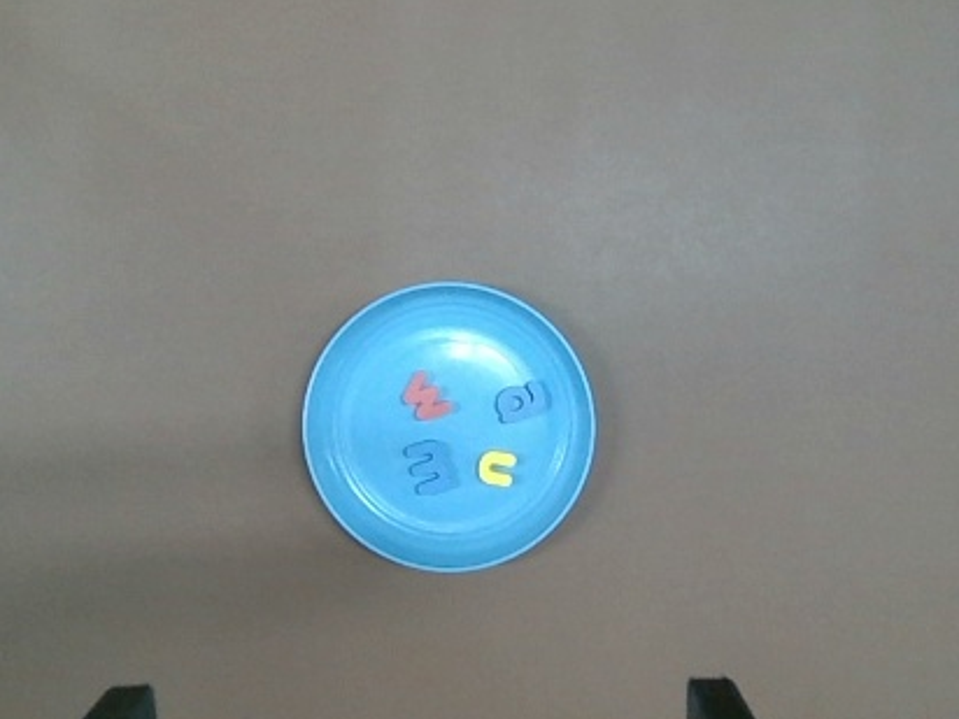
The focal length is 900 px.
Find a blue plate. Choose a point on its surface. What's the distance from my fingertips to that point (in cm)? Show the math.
Where the fingertips would meet: pixel (425, 694), depth ≈ 16.4 cm
Blue plate: pixel (450, 399), depth ≈ 62.5 cm
Ahead = object depth - fingertip depth = 62.5 - 16.4 = 46.1 cm
Right of the fingertips ≈ -1.3 cm
Down from the fingertips ≈ -3.8 cm
Distance = sqrt(ahead^2 + right^2 + down^2) = sqrt(46.1^2 + (-1.3)^2 + (-3.8)^2) = 46.3 cm
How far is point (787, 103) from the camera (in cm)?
61.7
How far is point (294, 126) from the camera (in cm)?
62.1
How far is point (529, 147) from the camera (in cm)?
62.1
